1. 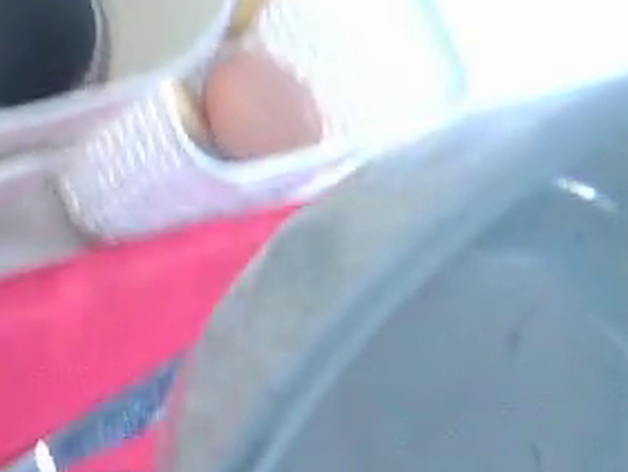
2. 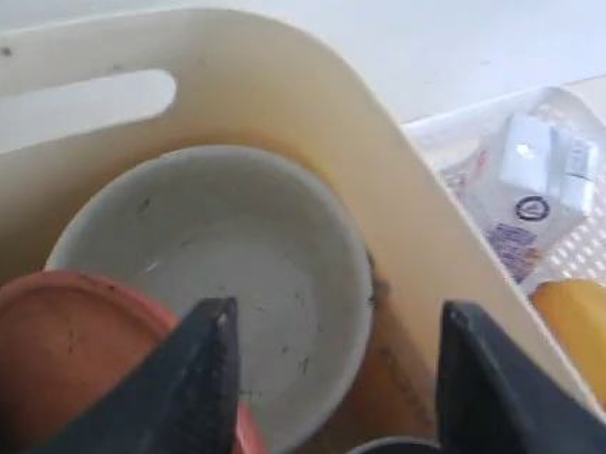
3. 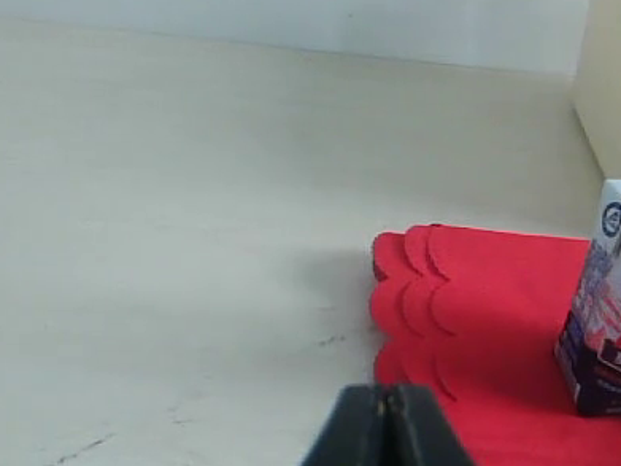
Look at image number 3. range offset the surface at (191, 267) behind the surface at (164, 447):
9.8 centimeters
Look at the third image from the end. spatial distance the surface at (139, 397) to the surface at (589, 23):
38.8 centimeters
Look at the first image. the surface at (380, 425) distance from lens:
16.0 centimeters
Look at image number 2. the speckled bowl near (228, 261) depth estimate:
30.7 centimeters
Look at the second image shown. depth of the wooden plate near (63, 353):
22.3 centimeters
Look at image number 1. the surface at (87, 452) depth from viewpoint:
38.0 centimeters
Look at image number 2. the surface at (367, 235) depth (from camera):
26.8 centimeters
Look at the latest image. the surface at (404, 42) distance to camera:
66.9 centimeters
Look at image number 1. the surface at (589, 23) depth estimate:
66.5 centimeters
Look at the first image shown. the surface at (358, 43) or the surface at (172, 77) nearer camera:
The surface at (172, 77)
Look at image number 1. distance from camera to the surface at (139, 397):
40.0 centimeters
